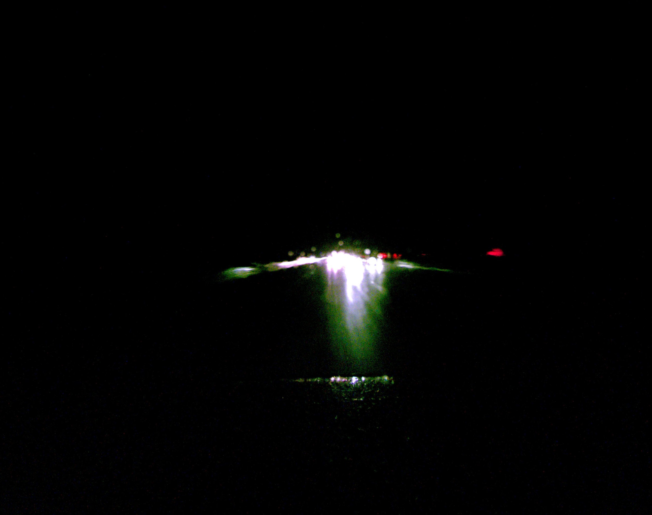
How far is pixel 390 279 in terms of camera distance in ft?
51.6

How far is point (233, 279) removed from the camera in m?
13.0

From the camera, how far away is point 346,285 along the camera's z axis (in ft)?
43.6

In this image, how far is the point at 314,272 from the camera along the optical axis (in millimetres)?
24395

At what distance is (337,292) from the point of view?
35.1 feet

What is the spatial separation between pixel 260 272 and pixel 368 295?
10804 millimetres

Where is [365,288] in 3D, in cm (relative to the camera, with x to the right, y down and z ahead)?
(202, 147, 1198)

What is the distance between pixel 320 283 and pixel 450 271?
41.5ft

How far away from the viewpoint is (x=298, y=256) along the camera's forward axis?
152 ft

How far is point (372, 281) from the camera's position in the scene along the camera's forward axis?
48.0ft

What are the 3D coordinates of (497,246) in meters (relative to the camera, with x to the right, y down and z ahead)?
(39.30, -3.18, 52.91)

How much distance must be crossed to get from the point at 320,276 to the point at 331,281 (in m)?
3.58

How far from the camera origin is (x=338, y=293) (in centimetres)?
1038

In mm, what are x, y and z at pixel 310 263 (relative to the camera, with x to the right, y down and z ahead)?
(-3810, 747, 51702)

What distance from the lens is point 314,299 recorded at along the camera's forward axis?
929 centimetres

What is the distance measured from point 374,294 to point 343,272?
13.0 m
